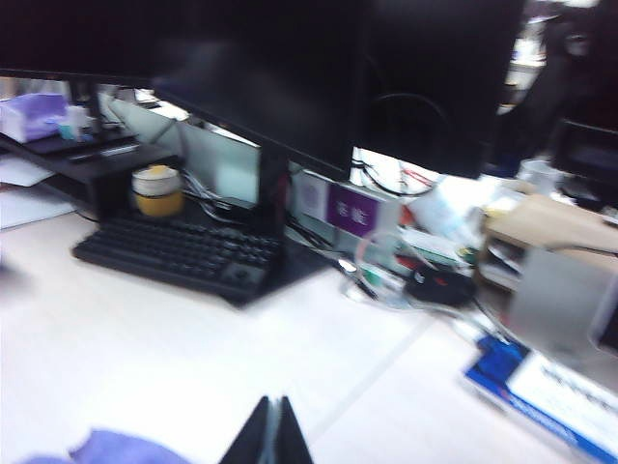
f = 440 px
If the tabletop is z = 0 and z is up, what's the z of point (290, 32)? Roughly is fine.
16 inches
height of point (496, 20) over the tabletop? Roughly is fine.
16 inches
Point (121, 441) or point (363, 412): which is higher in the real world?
point (121, 441)
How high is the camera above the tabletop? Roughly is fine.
18 inches
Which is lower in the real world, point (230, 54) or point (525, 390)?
point (525, 390)
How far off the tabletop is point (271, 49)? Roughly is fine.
15 inches
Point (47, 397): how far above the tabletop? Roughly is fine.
0 inches
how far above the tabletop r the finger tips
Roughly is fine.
15 inches
